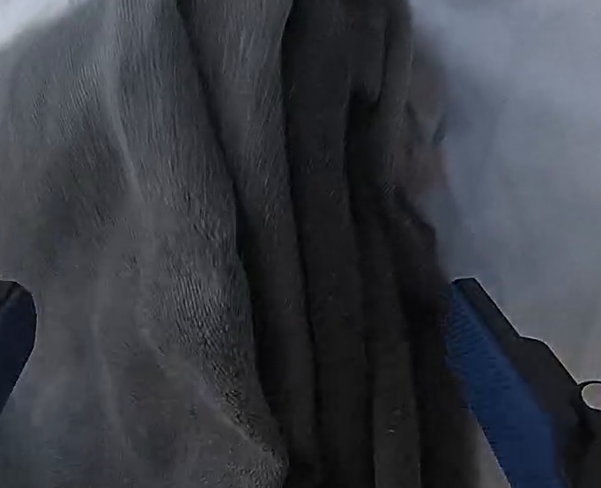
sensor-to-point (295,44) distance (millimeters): 99
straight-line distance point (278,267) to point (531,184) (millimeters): 60
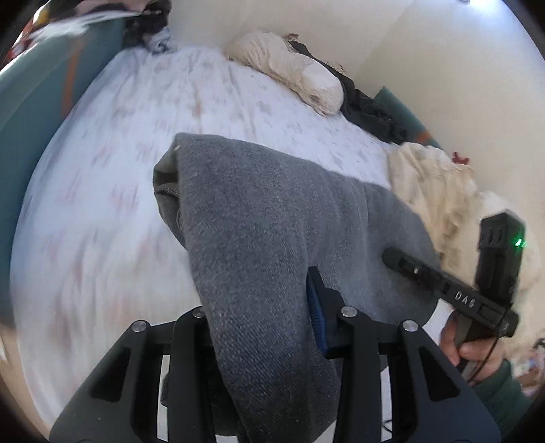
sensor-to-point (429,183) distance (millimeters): 549
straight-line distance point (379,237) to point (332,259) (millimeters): 78
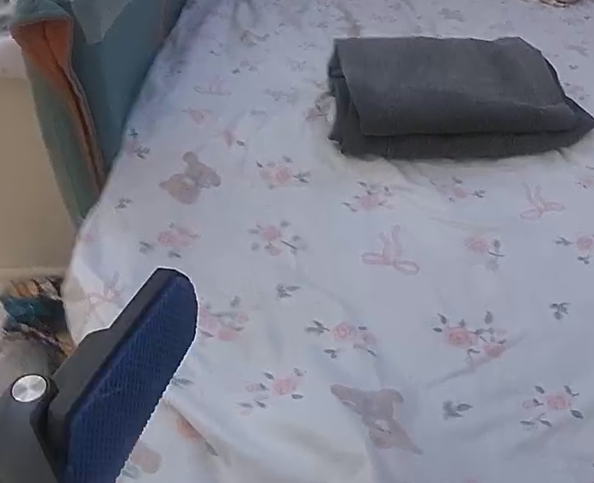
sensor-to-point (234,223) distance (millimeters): 494
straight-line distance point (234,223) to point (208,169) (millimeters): 88
